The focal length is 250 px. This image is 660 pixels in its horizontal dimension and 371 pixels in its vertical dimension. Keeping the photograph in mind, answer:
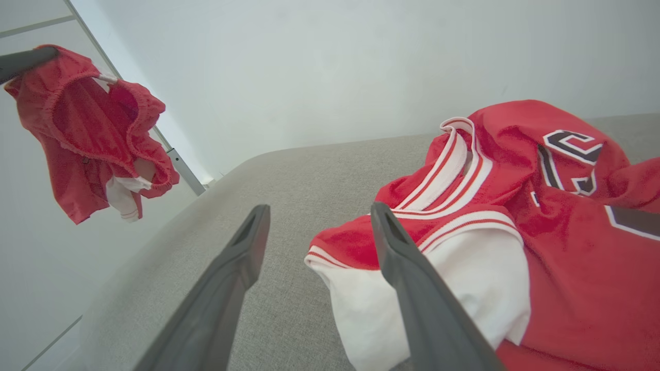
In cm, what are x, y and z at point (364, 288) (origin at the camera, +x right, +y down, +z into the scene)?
(1.8, 4.6, 13.8)

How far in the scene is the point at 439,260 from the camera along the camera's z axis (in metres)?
0.148

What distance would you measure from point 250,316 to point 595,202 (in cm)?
28.7

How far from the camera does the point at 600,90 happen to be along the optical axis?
394 mm

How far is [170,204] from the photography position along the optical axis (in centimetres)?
108.4

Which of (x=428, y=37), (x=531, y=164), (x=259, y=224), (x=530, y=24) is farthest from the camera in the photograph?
(x=428, y=37)

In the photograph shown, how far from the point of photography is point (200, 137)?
1.031 meters

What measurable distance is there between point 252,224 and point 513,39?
1.787 feet

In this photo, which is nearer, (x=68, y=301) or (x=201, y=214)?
(x=201, y=214)

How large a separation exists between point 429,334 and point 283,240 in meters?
0.251

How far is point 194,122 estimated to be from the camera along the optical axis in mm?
989

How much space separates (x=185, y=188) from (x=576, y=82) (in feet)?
4.271

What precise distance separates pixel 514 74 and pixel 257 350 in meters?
0.577

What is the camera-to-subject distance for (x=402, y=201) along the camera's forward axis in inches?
9.26

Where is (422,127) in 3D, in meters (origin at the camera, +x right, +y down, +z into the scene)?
(0.207, -0.179, 0.577)

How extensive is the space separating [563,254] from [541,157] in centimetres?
7.5

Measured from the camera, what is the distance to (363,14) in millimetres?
497

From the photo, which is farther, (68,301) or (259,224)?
(68,301)

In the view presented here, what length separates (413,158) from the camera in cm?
34.5

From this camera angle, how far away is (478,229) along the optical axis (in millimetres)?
151

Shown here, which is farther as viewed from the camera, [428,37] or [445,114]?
[445,114]

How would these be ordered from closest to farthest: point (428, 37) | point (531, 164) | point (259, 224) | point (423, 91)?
point (259, 224)
point (531, 164)
point (428, 37)
point (423, 91)

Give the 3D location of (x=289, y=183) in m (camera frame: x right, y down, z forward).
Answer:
(-0.069, -0.037, 0.417)
